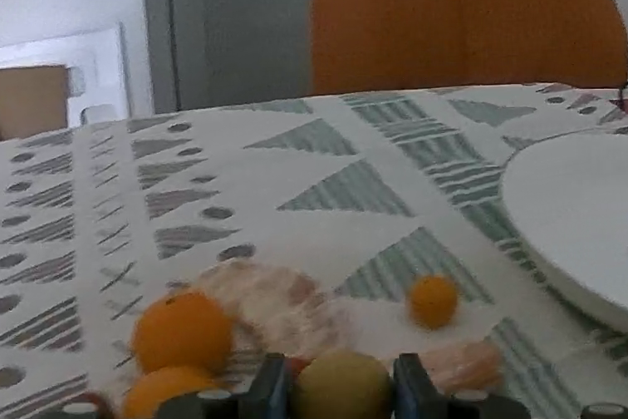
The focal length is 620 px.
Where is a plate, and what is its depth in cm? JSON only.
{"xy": [585, 199], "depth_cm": 36.4}
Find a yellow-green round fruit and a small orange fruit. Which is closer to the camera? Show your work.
Yellow-green round fruit: pixel (341, 401), depth ≈ 13.3 cm
Small orange fruit: pixel (433, 301), depth ≈ 28.5 cm
Depths: 13.3 < 28.5
Closer: yellow-green round fruit
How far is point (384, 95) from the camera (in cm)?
54.2
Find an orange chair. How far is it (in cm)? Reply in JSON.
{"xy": [464, 0], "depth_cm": 81.4}
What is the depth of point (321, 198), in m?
0.38
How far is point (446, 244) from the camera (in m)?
0.35
